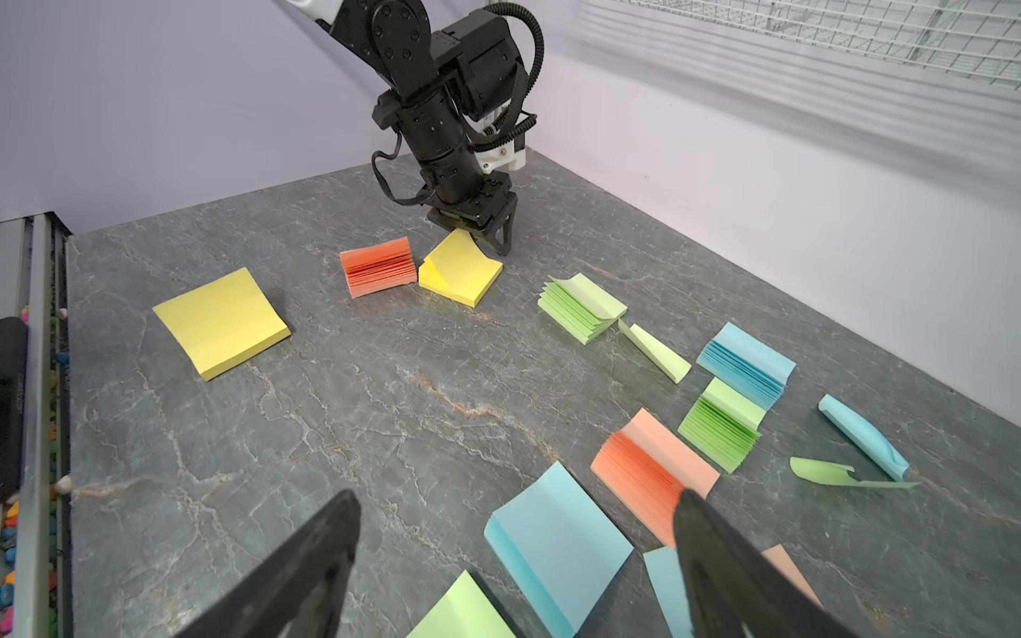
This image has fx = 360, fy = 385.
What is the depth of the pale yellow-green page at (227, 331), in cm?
33.0
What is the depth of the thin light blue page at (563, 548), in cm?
26.2
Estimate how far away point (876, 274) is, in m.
0.427
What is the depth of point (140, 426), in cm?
29.5
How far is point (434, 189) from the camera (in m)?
0.355
